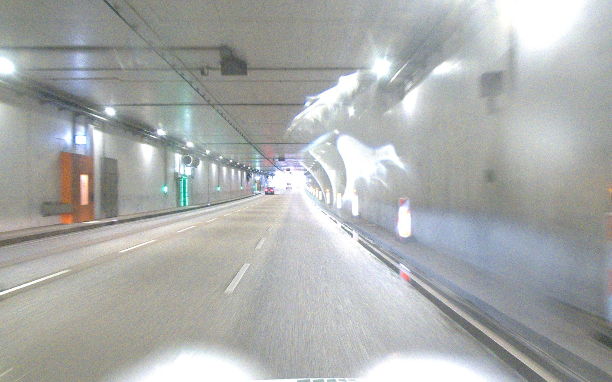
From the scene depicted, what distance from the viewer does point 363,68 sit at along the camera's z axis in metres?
15.9

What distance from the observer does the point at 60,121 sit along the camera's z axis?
19.8 m

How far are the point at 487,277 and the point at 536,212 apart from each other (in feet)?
5.57

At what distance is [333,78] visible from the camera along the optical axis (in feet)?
56.7

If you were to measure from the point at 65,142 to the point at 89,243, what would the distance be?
25.5ft

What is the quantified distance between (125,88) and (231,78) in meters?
4.51

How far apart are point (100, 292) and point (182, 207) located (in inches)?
1182

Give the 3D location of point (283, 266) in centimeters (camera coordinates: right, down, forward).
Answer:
(-57, 154, 1055)

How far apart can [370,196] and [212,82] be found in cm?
947

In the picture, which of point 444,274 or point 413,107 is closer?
point 444,274

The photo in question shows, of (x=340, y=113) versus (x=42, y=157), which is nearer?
(x=42, y=157)

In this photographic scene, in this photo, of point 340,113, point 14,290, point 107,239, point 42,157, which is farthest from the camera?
point 340,113

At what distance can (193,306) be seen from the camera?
6.76 m

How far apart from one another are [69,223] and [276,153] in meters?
36.2

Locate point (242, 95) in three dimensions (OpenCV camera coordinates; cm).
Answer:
(-272, -349, 2034)

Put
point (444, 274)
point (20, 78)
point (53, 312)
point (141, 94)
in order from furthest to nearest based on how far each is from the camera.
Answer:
point (141, 94) → point (20, 78) → point (444, 274) → point (53, 312)

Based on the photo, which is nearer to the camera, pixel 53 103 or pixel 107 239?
pixel 107 239

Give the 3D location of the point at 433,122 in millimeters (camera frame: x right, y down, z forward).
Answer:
(3069, -1576, 12939)

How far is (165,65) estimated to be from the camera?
51.2 ft

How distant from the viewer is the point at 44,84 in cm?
1843

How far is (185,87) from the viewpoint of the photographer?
61.9 ft

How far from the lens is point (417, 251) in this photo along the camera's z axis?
12.4 meters

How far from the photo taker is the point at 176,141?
3766cm
